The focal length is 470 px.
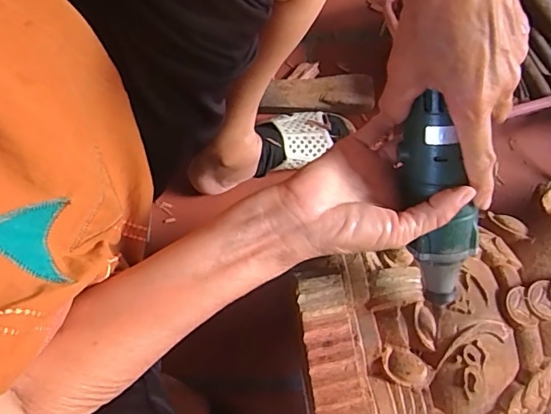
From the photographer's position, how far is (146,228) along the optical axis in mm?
370

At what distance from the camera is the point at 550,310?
41.3cm

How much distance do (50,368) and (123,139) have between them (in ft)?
0.56

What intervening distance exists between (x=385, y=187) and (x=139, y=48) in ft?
0.73

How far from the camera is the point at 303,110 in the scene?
2.255ft

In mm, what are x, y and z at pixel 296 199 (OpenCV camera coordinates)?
(14, -5, 311)

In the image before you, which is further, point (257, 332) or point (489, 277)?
point (257, 332)

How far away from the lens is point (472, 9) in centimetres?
24.6

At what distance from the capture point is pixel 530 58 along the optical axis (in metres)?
0.65

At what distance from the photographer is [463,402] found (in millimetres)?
401

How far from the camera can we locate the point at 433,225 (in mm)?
315

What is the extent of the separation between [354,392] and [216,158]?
1.095 feet

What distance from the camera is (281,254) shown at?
31.4 centimetres

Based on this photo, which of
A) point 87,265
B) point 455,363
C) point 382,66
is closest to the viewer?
point 87,265

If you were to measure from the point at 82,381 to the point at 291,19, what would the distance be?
314 mm

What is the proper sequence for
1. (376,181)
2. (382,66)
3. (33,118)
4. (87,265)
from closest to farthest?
(33,118), (87,265), (376,181), (382,66)

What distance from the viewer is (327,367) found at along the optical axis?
1.274ft

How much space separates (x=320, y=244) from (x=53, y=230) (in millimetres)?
169

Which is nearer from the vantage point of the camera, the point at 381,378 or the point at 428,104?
the point at 428,104

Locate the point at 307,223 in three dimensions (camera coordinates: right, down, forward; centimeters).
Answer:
(2.1, 1.1, 31.1)

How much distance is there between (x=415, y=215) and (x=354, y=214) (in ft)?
0.14

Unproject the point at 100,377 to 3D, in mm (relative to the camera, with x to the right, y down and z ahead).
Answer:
(-106, 104, 287)

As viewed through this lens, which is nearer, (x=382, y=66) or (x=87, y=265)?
(x=87, y=265)
